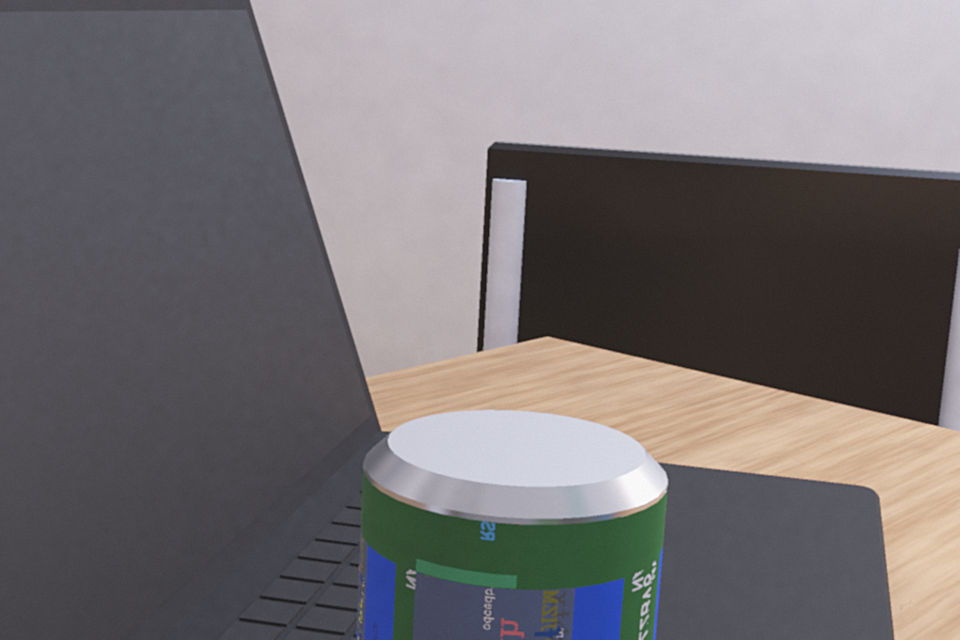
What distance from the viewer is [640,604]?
0.259 m

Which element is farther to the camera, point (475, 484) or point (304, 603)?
point (304, 603)

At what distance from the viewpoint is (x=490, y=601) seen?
9.74 inches

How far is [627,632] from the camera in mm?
257

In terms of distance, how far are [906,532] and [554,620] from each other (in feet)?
1.401

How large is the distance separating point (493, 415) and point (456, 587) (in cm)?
4.7

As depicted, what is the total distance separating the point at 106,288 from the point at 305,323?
6.38 inches

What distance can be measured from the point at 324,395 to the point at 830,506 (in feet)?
0.702

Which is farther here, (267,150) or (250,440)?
(267,150)

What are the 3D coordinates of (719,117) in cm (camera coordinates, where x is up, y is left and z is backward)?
(29.9, -35.4, -228.0)

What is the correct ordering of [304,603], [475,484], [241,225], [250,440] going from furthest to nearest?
[241,225] > [250,440] > [304,603] > [475,484]

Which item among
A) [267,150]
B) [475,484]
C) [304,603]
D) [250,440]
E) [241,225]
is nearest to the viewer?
[475,484]

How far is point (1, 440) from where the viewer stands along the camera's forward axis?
0.417 metres

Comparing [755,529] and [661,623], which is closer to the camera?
[661,623]

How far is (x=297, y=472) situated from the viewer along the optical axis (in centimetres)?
60.1

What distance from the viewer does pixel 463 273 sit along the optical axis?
2.383 meters

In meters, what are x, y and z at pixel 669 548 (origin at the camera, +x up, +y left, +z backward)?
(-0.085, -0.070, -0.573)

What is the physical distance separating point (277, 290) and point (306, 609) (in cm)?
16.7

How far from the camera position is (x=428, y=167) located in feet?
7.734

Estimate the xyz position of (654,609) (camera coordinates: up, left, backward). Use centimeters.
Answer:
(-5.0, -3.0, -26.6)

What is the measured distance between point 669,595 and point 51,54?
272 mm

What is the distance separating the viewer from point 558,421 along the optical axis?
0.937ft

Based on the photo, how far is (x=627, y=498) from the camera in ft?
0.829
